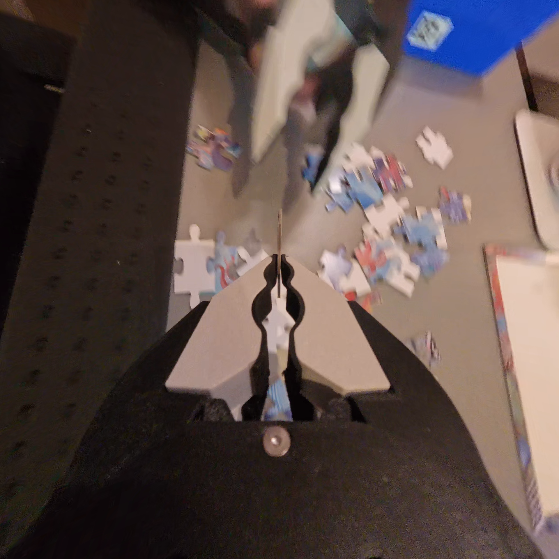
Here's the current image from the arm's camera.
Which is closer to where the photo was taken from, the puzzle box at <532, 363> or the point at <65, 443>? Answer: The point at <65, 443>
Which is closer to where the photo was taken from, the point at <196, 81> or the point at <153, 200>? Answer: The point at <153, 200>
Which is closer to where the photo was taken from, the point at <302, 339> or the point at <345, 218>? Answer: The point at <302, 339>
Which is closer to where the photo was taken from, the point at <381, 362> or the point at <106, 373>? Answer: The point at <381, 362>
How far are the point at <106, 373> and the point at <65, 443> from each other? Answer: Approximately 4.5 centimetres
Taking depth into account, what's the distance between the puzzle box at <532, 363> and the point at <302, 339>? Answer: Approximately 35.0 centimetres
